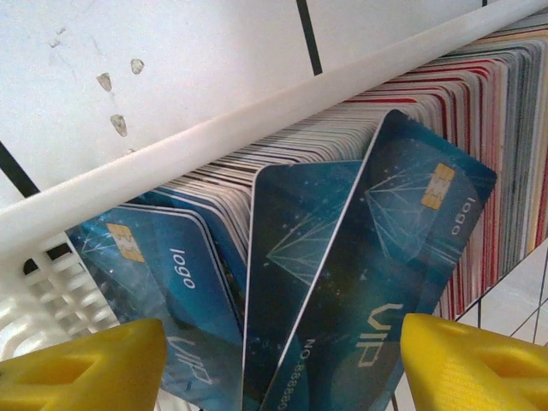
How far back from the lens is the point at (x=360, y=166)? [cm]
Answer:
~7.1 centimetres
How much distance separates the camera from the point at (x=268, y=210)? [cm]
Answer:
~6.4 centimetres
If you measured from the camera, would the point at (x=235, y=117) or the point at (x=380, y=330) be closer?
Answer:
the point at (x=235, y=117)
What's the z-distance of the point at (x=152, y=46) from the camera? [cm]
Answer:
~9.4 centimetres
